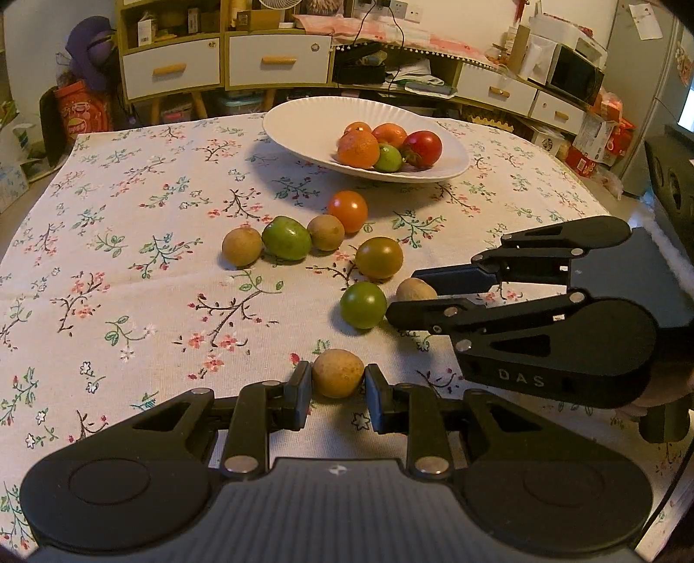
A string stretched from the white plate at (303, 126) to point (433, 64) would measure 119.6 cm.
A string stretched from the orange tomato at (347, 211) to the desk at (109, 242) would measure 19.3 cm.
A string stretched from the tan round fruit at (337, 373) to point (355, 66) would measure 119.3 cm.
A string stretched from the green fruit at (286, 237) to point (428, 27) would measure 153.3 cm.
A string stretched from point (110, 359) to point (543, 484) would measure 20.5 cm.
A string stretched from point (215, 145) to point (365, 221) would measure 20.7 cm.
